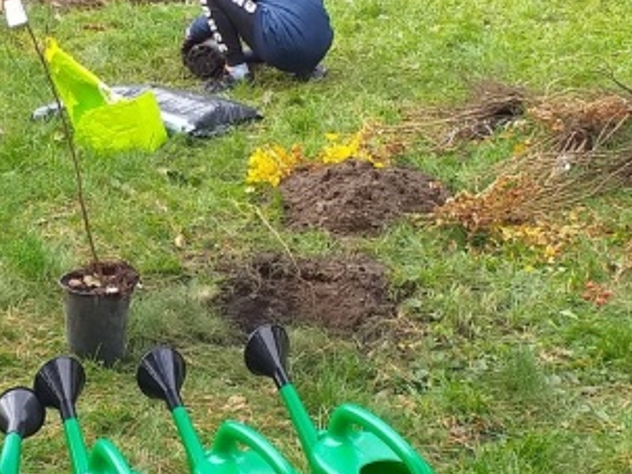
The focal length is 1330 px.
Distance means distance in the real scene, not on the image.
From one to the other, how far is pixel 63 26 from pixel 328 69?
1.97 meters

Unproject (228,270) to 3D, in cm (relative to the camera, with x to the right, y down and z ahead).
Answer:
(-31, 12, 468)

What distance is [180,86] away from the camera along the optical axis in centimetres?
683

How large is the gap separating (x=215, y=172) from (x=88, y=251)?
0.94 metres

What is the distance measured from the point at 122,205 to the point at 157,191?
21cm

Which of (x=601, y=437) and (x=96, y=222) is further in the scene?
(x=96, y=222)

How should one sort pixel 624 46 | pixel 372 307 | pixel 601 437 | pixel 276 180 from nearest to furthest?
1. pixel 601 437
2. pixel 372 307
3. pixel 276 180
4. pixel 624 46

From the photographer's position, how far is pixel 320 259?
4.72m

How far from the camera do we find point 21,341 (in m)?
4.16

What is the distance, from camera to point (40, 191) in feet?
17.6

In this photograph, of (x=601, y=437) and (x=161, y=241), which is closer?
(x=601, y=437)

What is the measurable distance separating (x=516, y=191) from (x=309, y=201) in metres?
0.77

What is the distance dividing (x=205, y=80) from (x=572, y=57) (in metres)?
1.92

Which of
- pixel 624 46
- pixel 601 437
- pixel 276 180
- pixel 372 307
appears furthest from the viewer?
pixel 624 46

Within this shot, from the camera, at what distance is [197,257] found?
15.7 feet

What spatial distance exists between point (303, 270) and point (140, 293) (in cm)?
57

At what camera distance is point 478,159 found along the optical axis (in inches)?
222

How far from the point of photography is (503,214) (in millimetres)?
4993

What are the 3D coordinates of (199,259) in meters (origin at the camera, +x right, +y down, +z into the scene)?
(-0.42, 0.08, 4.77)

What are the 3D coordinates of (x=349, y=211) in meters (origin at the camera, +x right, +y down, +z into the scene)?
(0.12, -0.10, 5.09)

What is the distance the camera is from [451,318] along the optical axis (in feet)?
14.3

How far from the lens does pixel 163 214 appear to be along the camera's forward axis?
5.14 m
